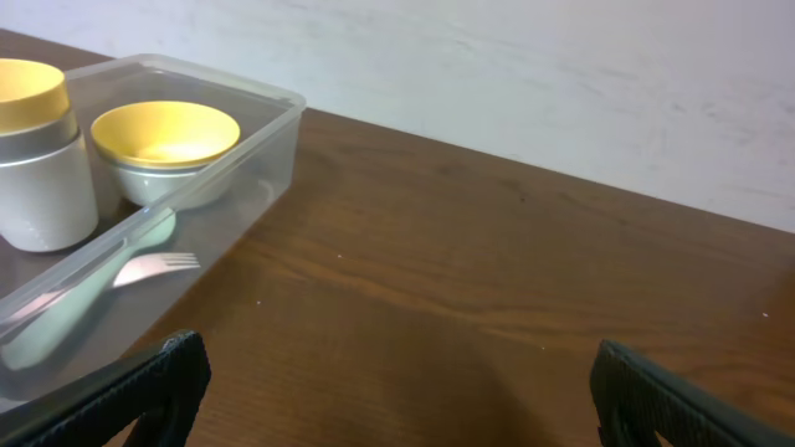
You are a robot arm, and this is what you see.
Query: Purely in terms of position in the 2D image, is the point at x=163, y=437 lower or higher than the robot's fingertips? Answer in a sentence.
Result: The point at x=163, y=437 is lower in the 2D image.
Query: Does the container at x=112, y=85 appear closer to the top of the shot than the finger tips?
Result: Yes.
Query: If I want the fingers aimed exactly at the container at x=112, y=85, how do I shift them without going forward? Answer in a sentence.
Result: The end effector points straight at the container at x=112, y=85 after shifting 25.4 cm left and 3.4 cm up.
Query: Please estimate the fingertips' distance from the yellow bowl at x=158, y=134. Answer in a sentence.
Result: The yellow bowl at x=158, y=134 lies roughly 38.8 cm from the fingertips.
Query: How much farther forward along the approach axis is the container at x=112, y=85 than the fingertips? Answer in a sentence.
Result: The along-axis distance from the fingertips to the container at x=112, y=85 works out to 30.2 cm.
